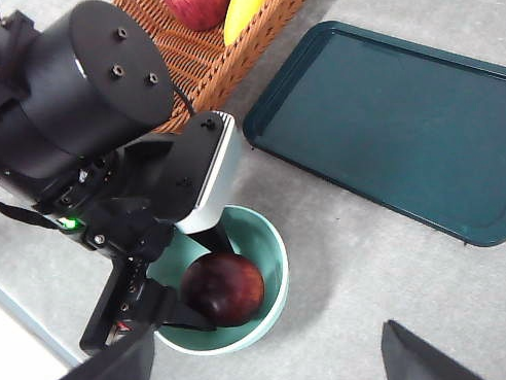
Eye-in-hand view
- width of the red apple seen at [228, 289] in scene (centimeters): 6.1
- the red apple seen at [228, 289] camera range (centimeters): 33.2
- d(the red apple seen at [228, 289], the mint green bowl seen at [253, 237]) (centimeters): 6.0
